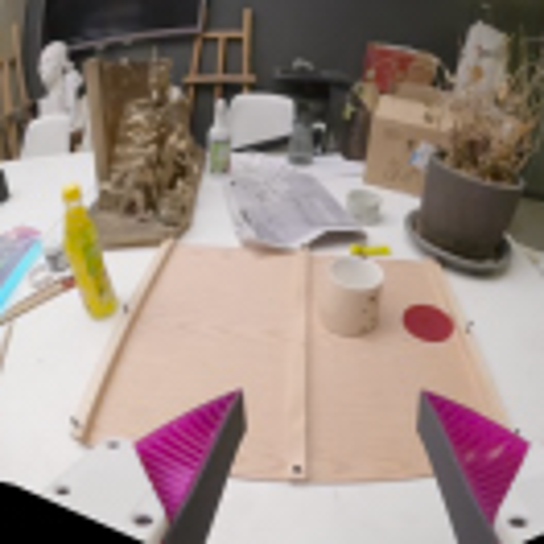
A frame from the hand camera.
[request] What depth would a depth sensor at the camera report for point (455, 39)? Report lengths in centimeters.
[reply] 207.6cm
[request] How far from the camera would you say point (191, 245) is? Report lengths in centimeters.
[reply] 73.9cm
[request] Of the two, point (142, 298) and point (451, 10), which one is farther back?
[reply] point (451, 10)
[request] the depth at point (278, 372)? Report lengths in centimeters.
[reply] 48.8cm
[request] Could you tell me how far apart point (451, 10) and point (430, 302) really are? Report lengths in centimeters.
[reply] 263.9cm
[request] Would you say point (430, 302) or point (401, 6) is farther from the camera?
[reply] point (401, 6)
[request] If I drew a straight line from point (142, 298) to point (455, 39), how long would it be? Report lengths in centimeters.
[reply] 284.2cm
